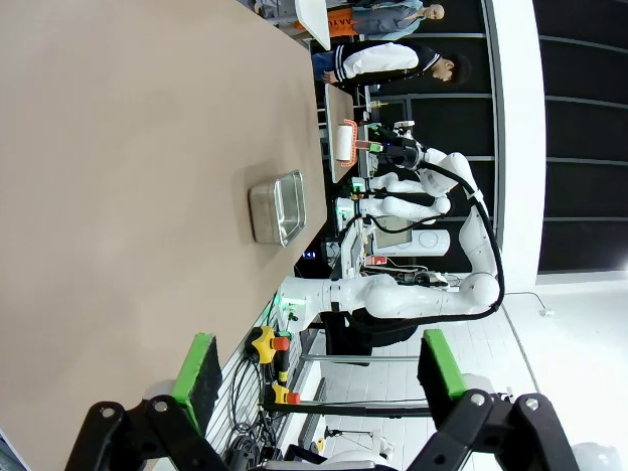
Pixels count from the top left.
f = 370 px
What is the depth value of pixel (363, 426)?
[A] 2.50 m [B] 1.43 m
A

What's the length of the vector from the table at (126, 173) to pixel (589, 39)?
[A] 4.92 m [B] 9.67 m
A

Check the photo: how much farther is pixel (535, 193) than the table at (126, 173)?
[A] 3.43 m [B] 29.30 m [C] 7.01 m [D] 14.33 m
A

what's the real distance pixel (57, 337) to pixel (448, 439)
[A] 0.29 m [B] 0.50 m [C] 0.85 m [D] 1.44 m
A

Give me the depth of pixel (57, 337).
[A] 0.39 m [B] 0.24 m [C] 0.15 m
B

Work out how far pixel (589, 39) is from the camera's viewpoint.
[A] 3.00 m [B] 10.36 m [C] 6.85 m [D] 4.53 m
A

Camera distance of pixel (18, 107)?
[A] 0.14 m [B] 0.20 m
B

